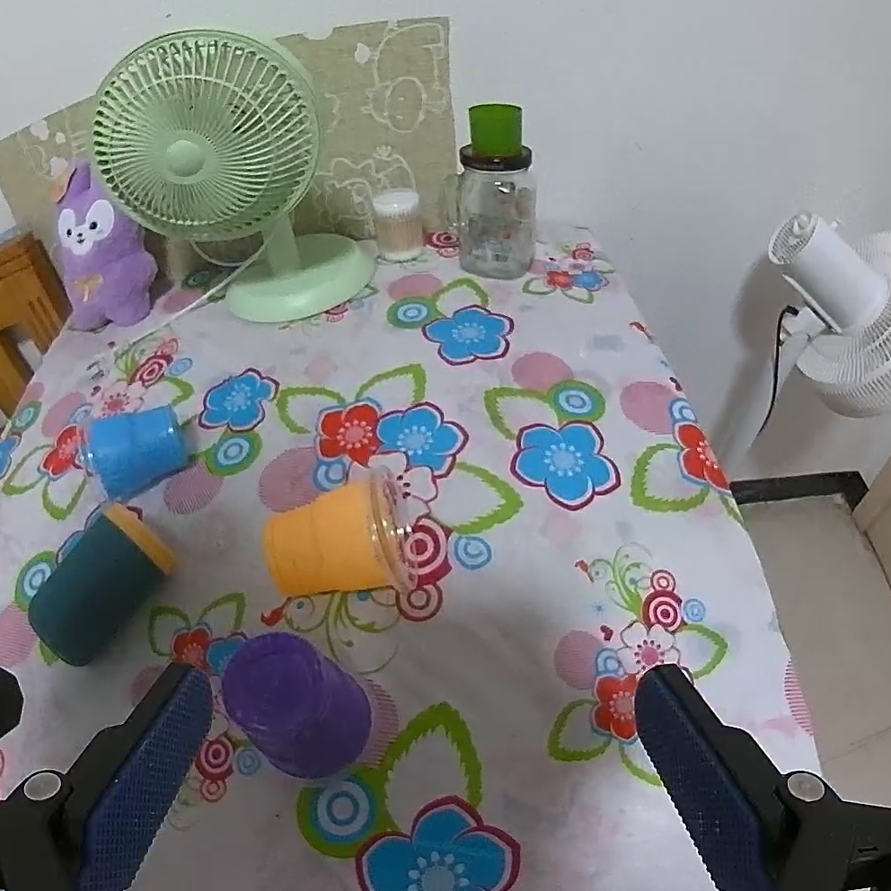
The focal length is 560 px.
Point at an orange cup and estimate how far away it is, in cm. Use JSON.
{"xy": [344, 540], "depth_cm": 30.9}
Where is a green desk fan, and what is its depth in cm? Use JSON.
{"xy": [204, 123], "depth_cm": 32.8}
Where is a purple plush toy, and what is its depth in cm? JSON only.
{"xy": [104, 260], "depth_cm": 52.3}
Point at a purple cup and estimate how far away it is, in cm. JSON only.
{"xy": [299, 707], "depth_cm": 23.5}
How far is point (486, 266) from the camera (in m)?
0.545
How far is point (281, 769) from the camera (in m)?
0.278
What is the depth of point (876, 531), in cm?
105.8
